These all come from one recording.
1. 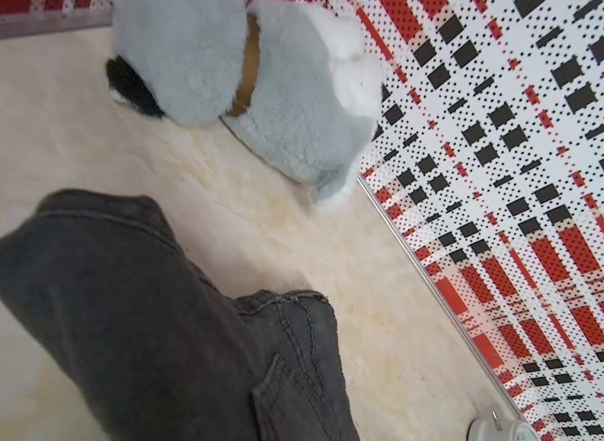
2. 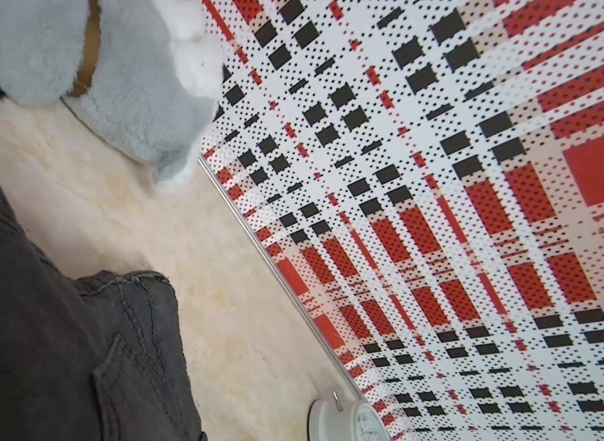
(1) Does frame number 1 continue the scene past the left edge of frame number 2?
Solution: yes
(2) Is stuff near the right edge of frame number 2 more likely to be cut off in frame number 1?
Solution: yes
